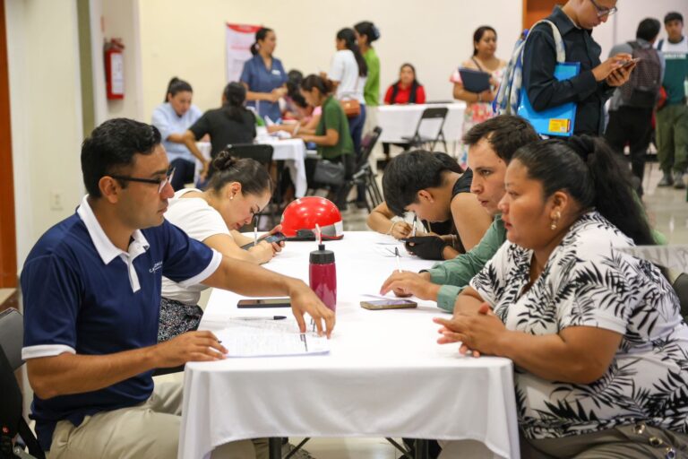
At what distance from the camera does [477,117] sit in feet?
26.1

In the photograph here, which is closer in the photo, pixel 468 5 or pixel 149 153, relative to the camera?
pixel 149 153

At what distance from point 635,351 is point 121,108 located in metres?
6.76

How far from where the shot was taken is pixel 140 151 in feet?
6.52

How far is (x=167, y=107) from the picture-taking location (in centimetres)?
796

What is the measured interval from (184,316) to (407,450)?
2.87 feet

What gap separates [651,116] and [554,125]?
18.3ft

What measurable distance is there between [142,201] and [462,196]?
3.98ft

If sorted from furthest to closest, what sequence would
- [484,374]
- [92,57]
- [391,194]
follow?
[92,57]
[391,194]
[484,374]

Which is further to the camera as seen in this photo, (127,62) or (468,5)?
(468,5)

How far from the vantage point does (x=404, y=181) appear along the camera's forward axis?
120 inches

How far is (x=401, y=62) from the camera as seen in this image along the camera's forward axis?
12695mm

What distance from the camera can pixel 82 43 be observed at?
22.9 ft

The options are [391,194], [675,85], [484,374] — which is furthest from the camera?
[675,85]

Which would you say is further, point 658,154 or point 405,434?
point 658,154

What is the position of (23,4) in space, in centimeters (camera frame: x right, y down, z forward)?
(-229, -161, 598)

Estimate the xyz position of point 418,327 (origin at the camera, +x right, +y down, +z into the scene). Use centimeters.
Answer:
(19, 25, 211)

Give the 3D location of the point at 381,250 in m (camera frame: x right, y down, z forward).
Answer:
(0.15, 0.08, 3.31)

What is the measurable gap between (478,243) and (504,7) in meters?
10.8

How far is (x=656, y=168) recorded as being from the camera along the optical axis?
12.2m

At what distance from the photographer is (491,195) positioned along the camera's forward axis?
8.12 feet

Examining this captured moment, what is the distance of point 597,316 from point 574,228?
25 cm

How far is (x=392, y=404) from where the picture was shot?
5.91ft
